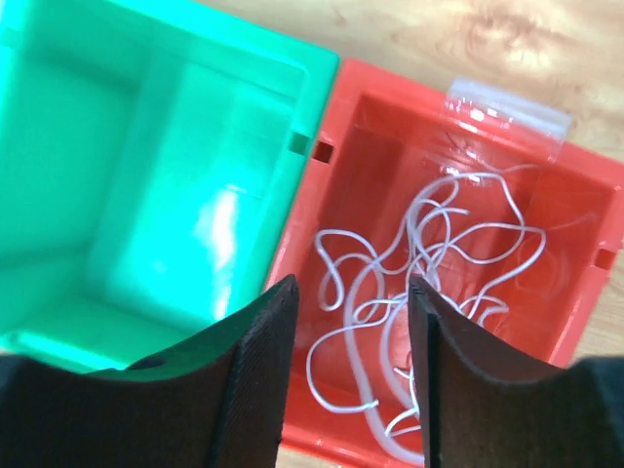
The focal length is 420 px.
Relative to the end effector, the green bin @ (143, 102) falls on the left.
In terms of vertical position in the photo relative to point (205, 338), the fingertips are further up.
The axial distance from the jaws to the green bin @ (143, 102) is 0.117 m.
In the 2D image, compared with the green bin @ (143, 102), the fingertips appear lower.
